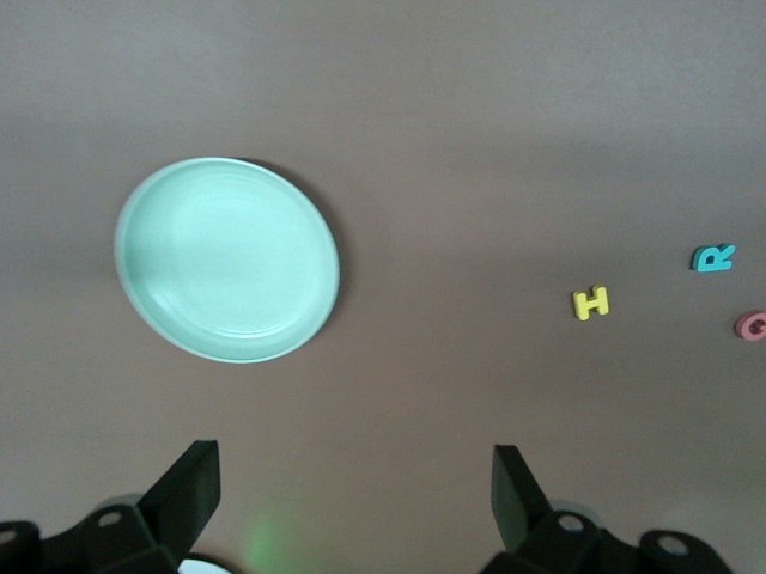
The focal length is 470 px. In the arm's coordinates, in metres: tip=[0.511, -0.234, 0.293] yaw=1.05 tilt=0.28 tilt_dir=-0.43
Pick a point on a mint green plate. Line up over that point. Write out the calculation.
Mint green plate: pixel (228, 254)
Going straight down, the gripper lands at: (366, 243)
Offset right in the image ≈ -0.133 m
Offset up in the image ≈ -0.006 m
Image right, in the arm's axes = (cos(yaw), sin(yaw)) = (cos(1.05), sin(1.05)) = (0.498, 0.867)
Image up, in the arm's axes = (-sin(yaw), cos(yaw)) = (-0.867, 0.498)
Move = offset right * image right + offset up * image up = -0.133 * (0.498, 0.867) + (-0.006) * (-0.867, 0.498) = (-0.061, -0.118) m
Target = tip + move = (0.511, -0.234) + (-0.061, -0.118) = (0.450, -0.352) m
Length of the move = sqrt((-0.061)^2 + (-0.118)^2) = 0.133 m
Lined up already (within 0.02 m)? 0.133 >= 0.02, so no
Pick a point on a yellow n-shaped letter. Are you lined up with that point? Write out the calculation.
Yellow n-shaped letter: pixel (600, 301)
Going straight down, the gripper lands at: (366, 243)
Offset right in the image ≈ 0.235 m
Offset up in the image ≈ -0.066 m
Image right, in the arm's axes = (cos(yaw), sin(yaw)) = (cos(1.05), sin(1.05)) = (0.498, 0.867)
Image up, in the arm's axes = (-sin(yaw), cos(yaw)) = (-0.867, 0.498)
Move = offset right * image right + offset up * image up = 0.235 * (0.498, 0.867) + (-0.066) * (-0.867, 0.498) = (0.174, 0.171) m
Target = tip + move = (0.511, -0.234) + (0.174, 0.171) = (0.685, -0.063) m
Length of the move = sqrt(0.174^2 + 0.171^2) = 0.244 m
Lined up (within 0.02 m)? 0.244 >= 0.02, so no
